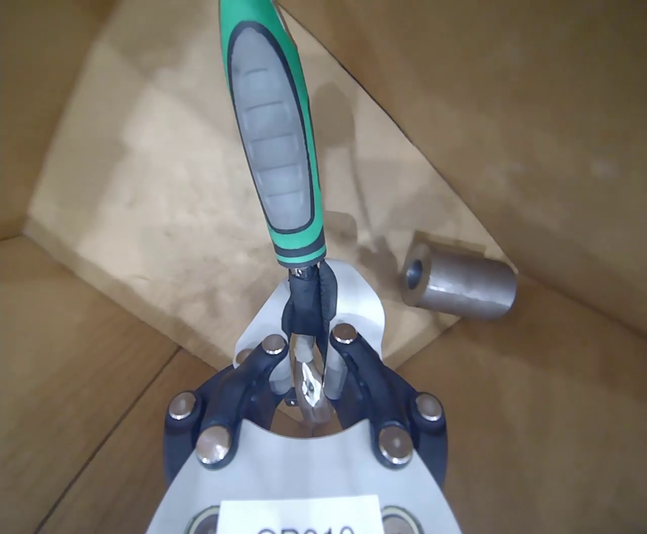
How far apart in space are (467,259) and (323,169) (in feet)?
0.32

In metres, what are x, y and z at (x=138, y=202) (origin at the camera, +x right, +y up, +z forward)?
(-0.117, 0.041, 0.157)

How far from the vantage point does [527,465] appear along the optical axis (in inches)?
3.87

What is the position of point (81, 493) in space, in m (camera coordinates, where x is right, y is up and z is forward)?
(-0.110, -0.108, 0.101)

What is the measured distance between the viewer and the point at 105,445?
0.401ft

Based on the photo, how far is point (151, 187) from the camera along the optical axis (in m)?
0.15

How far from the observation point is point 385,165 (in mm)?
143

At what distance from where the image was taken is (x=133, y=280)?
0.579 ft

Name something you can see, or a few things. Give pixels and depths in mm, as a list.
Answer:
- short metal cylinder [461,289]: 133 mm

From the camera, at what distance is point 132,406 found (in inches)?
5.75

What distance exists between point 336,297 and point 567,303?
0.443 feet

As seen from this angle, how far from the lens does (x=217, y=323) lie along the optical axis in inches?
7.40

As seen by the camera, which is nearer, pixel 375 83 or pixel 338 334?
pixel 338 334

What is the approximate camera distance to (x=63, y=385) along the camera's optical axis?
0.13 metres

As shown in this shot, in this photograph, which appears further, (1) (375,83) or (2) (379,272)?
(2) (379,272)

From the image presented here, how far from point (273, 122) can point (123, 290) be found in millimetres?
184

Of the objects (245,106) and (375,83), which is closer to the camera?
(245,106)

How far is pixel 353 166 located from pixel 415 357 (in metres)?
0.15
